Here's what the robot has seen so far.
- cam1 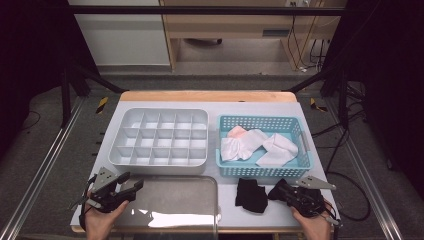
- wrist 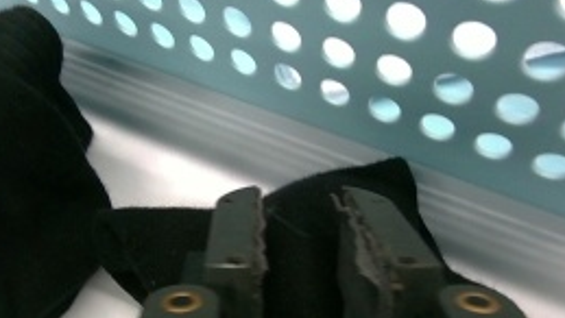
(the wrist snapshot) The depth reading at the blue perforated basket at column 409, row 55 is 11.6 cm.
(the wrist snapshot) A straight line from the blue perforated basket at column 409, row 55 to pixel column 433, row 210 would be 5.1 cm long.
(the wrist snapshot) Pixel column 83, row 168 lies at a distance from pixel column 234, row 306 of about 6.1 cm.
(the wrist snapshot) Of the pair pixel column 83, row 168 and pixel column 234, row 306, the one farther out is pixel column 83, row 168.
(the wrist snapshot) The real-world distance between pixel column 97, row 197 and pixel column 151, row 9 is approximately 6.1 cm.
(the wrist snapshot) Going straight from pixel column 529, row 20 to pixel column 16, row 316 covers 12.0 cm.
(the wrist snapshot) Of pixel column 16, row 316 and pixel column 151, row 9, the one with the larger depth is pixel column 151, row 9.
